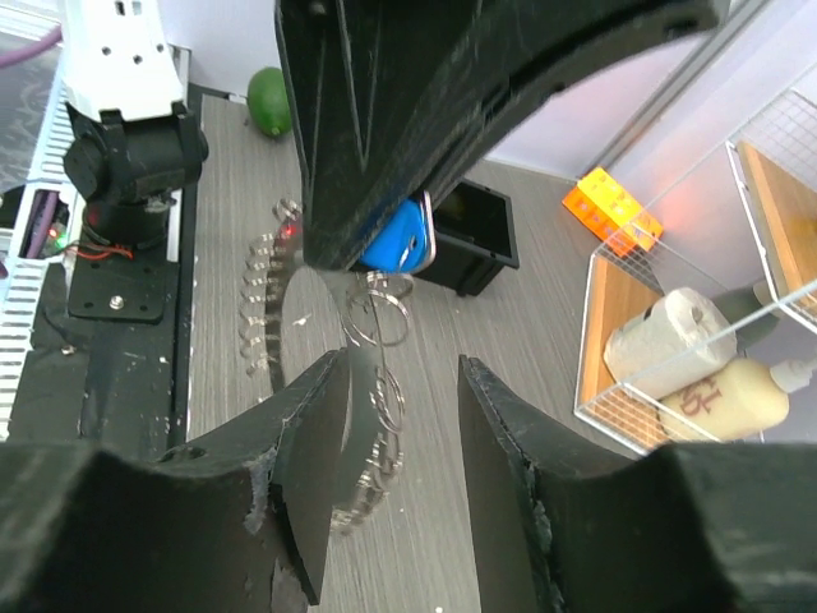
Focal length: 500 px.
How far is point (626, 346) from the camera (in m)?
0.598
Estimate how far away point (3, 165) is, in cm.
44.4
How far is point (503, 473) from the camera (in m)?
0.077
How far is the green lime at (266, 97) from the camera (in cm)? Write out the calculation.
True size ≈ 7.7 cm
Opposite edges: (262, 70), (274, 136)
Apparent size = √((274 - 262)² + (136 - 70)²) = 67 px
Distance = focal length · true size / apparent size = 500 · 7.7 / 67 = 57.5 cm
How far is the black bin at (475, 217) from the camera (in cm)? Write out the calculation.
True size ≈ 13.7 cm
Opposite edges: (460, 295), (490, 190)
Apparent size = √((490 - 460)² + (295 - 190)²) = 109 px
Distance = focal length · true size / apparent size = 500 · 13.7 / 109 = 62.8 cm
